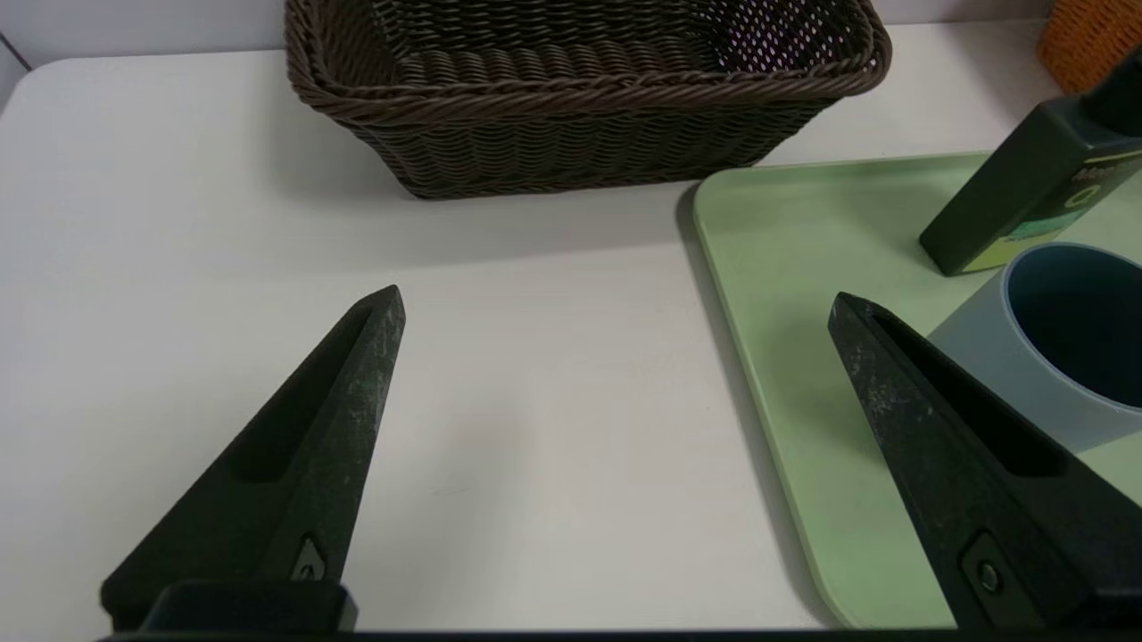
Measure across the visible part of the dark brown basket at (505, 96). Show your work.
True size ≈ 25.9 cm
Edges: (301, 98), (839, 98)
Size in the image = 839 − 301 = 538 px
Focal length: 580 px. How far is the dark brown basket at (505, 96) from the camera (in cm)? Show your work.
Depth = focal length × true size ÷ size in the image = 580 × 25.9 ÷ 538 = 27.9 cm
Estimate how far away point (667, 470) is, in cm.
27.2
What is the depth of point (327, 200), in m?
0.349
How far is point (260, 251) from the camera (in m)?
0.326
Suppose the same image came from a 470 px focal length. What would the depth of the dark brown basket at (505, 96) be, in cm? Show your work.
Depth = focal length × true size ÷ size in the image = 470 × 25.9 ÷ 538 = 22.6 cm
